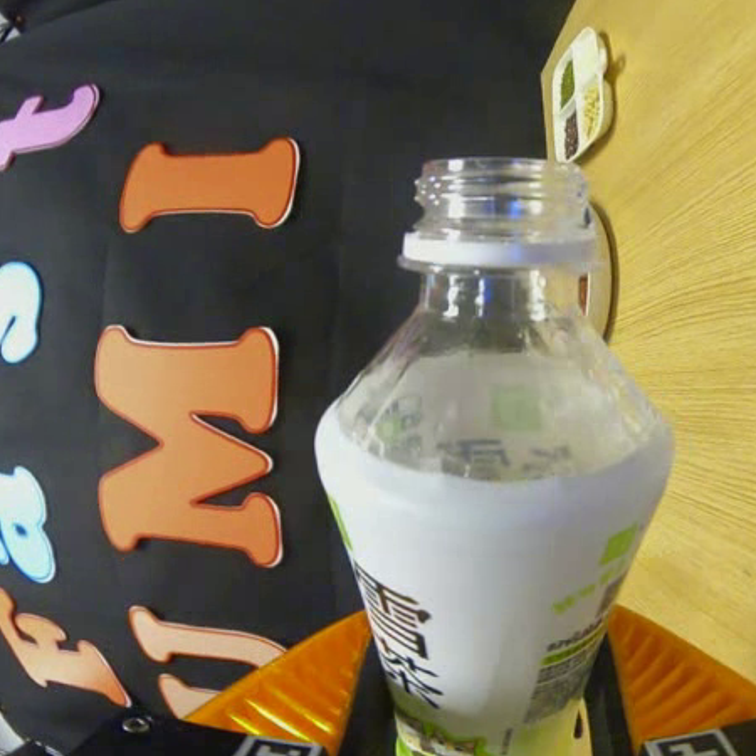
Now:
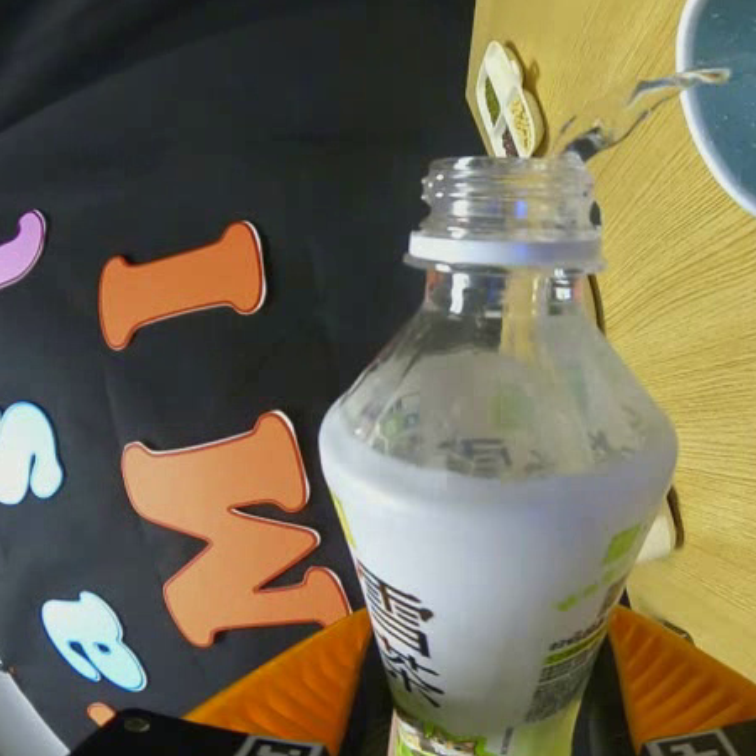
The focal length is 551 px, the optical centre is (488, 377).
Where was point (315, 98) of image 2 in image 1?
[401, 39]
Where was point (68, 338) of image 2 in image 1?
[84, 211]
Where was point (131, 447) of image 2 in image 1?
[112, 330]
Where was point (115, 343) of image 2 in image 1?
[128, 225]
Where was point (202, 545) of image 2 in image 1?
[152, 444]
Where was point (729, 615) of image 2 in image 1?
hidden
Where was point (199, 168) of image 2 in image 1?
[265, 79]
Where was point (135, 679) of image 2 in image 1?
[43, 569]
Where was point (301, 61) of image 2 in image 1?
[400, 1]
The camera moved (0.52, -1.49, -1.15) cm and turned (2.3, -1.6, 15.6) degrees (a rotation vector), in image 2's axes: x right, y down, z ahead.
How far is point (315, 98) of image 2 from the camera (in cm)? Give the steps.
In image 1: (401, 39)
Lens distortion: too large to triangulate
Depth ~ 81.2 cm
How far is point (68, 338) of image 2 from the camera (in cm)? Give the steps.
In image 1: (84, 211)
Lens distortion: too large to triangulate
Depth ~ 73.3 cm
